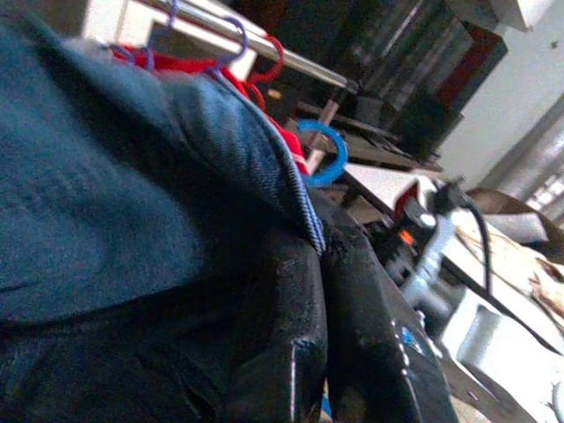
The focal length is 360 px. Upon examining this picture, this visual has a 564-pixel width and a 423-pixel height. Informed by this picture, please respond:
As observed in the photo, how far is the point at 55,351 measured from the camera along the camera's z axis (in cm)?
12.4

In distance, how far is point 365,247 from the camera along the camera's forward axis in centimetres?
7.3

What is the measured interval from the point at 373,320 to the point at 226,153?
0.051m

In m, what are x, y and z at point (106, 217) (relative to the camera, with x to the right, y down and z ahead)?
(-0.054, 0.001, 0.107)

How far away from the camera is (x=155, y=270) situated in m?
0.112

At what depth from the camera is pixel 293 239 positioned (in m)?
0.074

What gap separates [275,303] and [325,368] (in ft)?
0.043

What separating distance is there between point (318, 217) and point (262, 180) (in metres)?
0.016

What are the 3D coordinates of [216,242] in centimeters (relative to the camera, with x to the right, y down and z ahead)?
(-2.1, 0.9, 10.9)

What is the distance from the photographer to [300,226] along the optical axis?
7.7 cm

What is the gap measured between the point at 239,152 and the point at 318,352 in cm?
4.9

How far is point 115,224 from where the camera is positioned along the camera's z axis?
0.352 ft

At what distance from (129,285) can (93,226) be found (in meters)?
0.022

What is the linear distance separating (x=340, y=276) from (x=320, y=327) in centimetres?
1.3

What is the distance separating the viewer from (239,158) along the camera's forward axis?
0.085 meters

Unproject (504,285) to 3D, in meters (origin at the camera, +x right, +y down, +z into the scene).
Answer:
(0.525, 0.175, 0.844)

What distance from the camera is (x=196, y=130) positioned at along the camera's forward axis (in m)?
0.091

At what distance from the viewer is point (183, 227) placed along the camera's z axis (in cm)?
10.9
